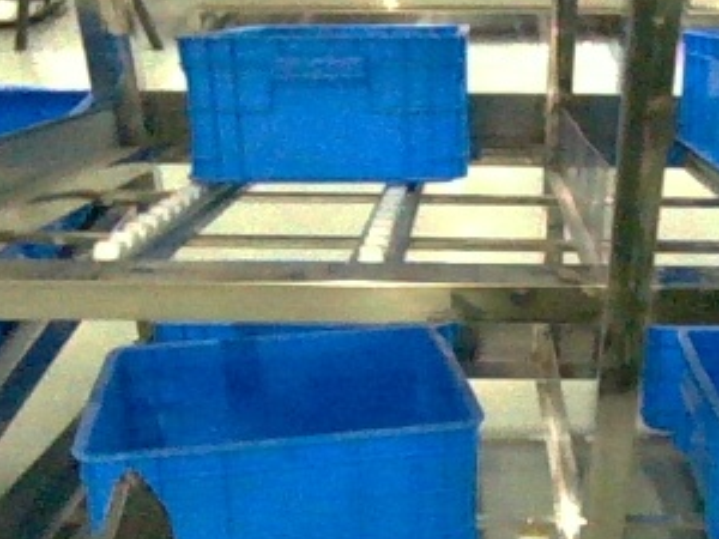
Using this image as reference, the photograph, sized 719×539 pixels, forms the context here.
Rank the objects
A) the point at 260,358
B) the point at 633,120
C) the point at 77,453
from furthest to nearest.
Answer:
1. the point at 260,358
2. the point at 77,453
3. the point at 633,120

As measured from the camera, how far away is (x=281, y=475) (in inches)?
40.50

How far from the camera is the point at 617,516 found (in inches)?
34.93

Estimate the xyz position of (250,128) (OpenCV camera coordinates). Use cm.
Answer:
(-11.8, -15.6, 111.1)

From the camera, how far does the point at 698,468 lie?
1.141 m

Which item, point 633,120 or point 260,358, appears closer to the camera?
point 633,120

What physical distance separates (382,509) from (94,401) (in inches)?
13.53

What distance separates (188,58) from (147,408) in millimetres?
467

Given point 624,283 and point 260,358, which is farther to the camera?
point 260,358

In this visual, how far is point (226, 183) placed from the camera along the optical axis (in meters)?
1.141

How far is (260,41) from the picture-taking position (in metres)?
1.079

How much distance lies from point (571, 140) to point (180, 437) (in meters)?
0.650

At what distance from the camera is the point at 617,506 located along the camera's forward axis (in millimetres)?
882

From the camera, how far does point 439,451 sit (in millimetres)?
1043

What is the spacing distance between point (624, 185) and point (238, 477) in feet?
1.710

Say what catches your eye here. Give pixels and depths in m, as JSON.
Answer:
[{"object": "metal shelf rack", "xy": [631, 149], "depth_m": 0.719}]

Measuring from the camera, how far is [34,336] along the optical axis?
1321mm

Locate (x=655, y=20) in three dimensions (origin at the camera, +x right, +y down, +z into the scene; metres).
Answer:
(0.210, -0.178, 0.674)
